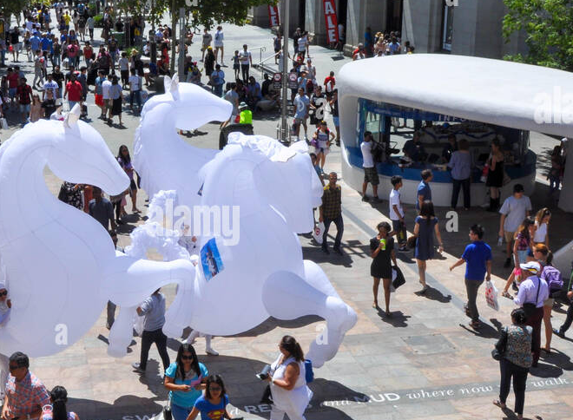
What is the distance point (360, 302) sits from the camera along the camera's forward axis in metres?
14.5

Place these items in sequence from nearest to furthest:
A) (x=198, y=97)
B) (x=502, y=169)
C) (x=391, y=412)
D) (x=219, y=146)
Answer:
(x=391, y=412) → (x=198, y=97) → (x=502, y=169) → (x=219, y=146)

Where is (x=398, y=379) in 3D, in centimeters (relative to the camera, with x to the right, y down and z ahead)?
(139, 213, 1176)

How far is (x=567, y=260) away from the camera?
15.4m

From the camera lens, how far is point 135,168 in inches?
595

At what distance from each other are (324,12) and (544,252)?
103 ft

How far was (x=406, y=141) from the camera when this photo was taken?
2257 cm

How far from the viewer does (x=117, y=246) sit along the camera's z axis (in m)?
16.6

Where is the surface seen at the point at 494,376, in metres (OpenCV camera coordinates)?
(2.62, 2.11, 12.04)

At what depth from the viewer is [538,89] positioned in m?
16.8

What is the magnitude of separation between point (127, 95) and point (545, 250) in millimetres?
22225

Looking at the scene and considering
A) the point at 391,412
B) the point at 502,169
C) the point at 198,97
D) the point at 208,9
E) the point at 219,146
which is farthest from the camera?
the point at 208,9

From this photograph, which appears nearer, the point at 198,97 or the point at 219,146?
the point at 198,97

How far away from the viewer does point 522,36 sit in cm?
2934

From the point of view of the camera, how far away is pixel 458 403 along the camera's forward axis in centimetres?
1116

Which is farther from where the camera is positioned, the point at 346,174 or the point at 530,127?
the point at 346,174

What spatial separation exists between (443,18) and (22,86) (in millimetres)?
14574

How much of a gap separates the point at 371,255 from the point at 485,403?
19.2 ft

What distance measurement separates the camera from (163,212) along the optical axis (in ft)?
43.0

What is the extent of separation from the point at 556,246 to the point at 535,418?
6.97 meters

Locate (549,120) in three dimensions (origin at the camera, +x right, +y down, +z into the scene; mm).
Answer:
(4137, -1404, 15364)

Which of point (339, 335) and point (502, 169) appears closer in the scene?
point (339, 335)

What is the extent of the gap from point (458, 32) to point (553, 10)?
828 cm
